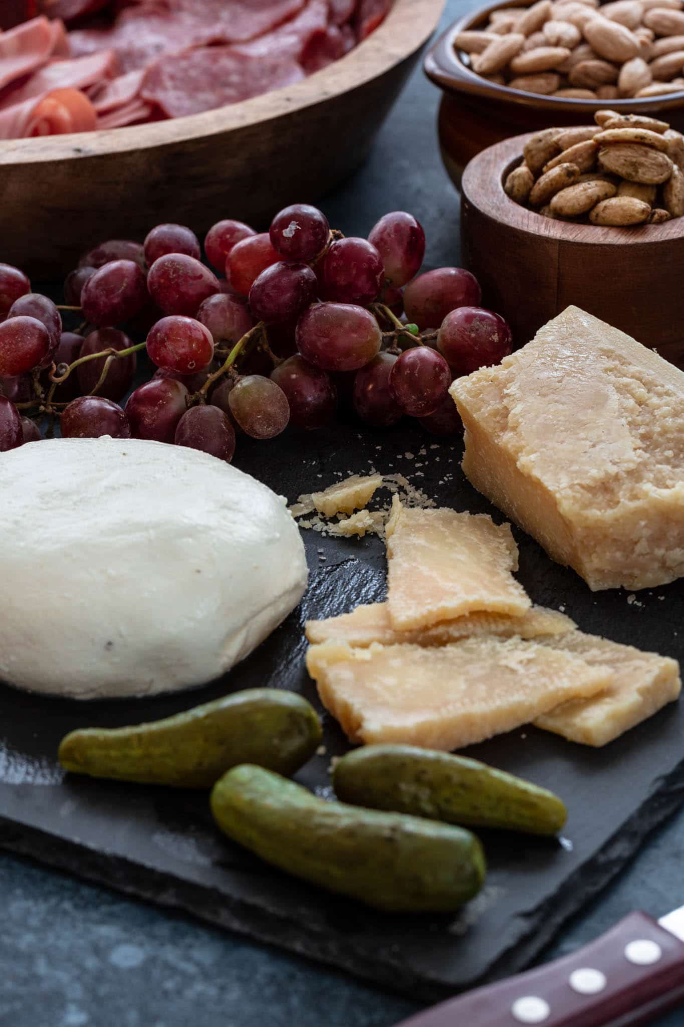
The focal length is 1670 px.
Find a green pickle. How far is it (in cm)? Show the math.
Location: (349, 843)
Edges: (211, 798), (480, 886)
Size in the image = sqrt((480 - 211)**2 + (886 - 798)**2) = 283 px
Actual size ~ 5.9 cm
Distance = focal length * actual size / size in the image = 1670 * 5.9 / 283 = 34.8 cm
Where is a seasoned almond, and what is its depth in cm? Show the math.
Location: (633, 138)
Edges: (598, 135), (667, 141)
Size in the image = sqrt((667 - 598)**2 + (141 - 135)**2) = 69 px
Actual size ~ 2.0 cm
Distance = focal length * actual size / size in the image = 1670 * 2.0 / 69 = 48.4 cm
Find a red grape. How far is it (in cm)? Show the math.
Location: (337, 336)
Edges: (296, 332), (382, 341)
Size in the image = sqrt((382 - 296)**2 + (341 - 332)**2) = 86 px
Actual size ~ 2.4 cm
Distance = focal length * actual size / size in the image = 1670 * 2.4 / 86 = 46.6 cm
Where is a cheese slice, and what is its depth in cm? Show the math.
Location: (446, 689)
Edges: (319, 693), (610, 679)
Size in the image = sqrt((610 - 319)**2 + (693 - 679)**2) = 291 px
Actual size ~ 6.8 cm
Distance = focal length * actual size / size in the image = 1670 * 6.8 / 291 = 39.0 cm
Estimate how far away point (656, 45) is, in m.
0.564
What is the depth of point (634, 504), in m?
0.426
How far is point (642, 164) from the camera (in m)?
0.492
